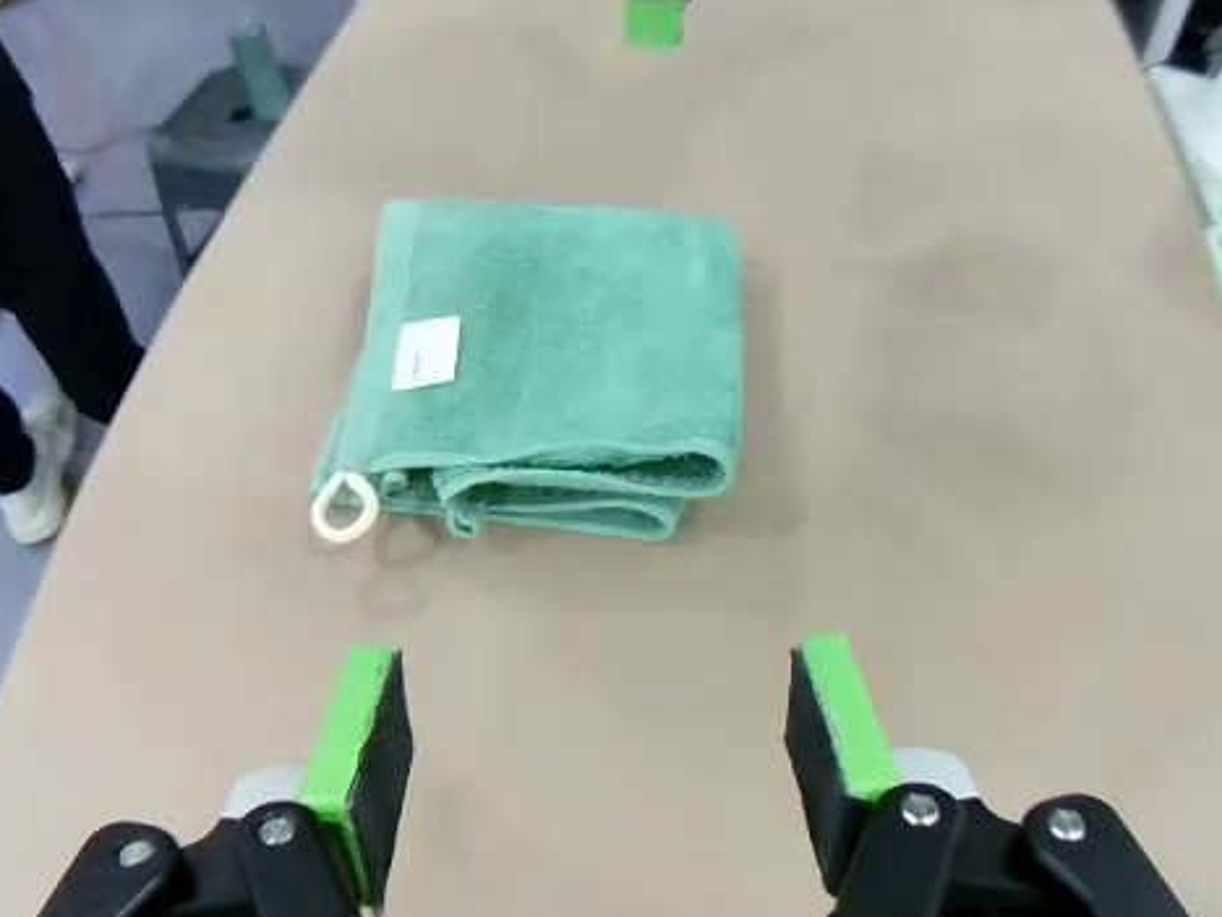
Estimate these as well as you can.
The towel is roughly 17.6cm across.
As far as I can tell, the towel is 40.8cm from the camera.
